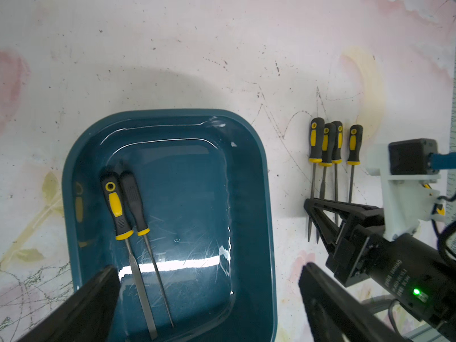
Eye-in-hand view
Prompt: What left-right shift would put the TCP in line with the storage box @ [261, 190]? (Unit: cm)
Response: Something like 5 centimeters to the right.

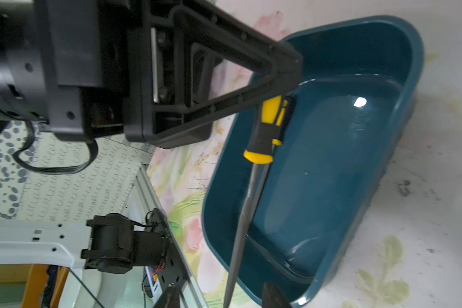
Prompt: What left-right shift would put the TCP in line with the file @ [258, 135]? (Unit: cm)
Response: Something like 2 centimeters to the right.

